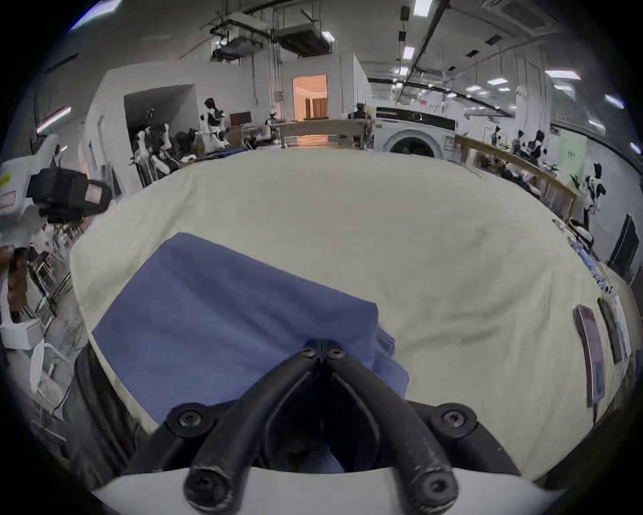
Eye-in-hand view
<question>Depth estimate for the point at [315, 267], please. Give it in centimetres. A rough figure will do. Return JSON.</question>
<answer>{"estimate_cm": 19}</answer>
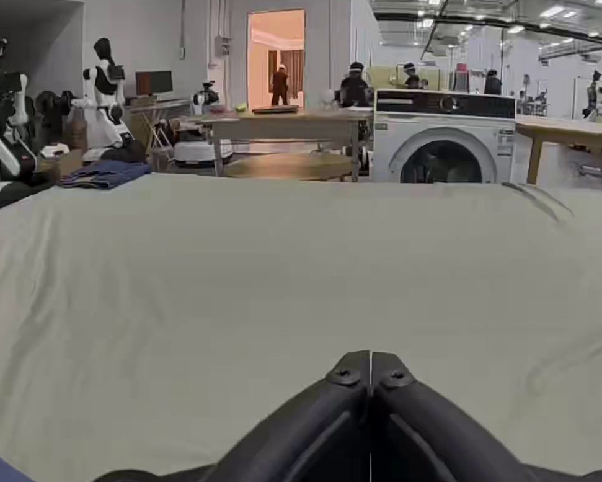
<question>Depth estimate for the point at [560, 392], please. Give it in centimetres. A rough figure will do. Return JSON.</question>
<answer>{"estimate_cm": 25}</answer>
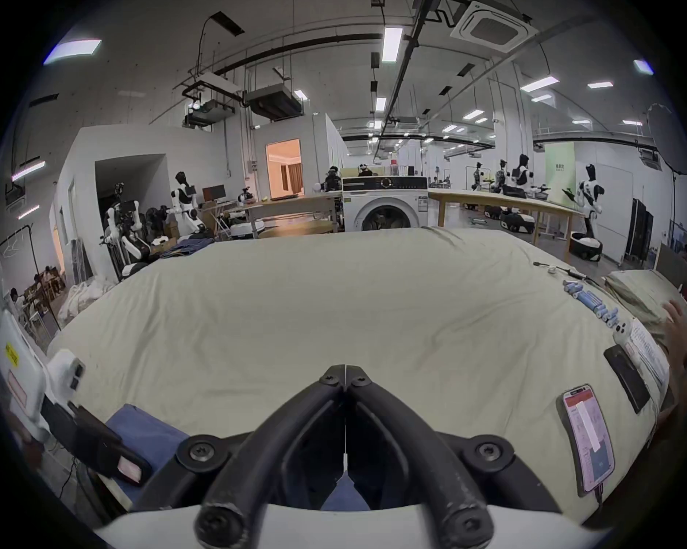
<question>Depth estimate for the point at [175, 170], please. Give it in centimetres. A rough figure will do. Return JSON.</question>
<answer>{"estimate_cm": 341}</answer>
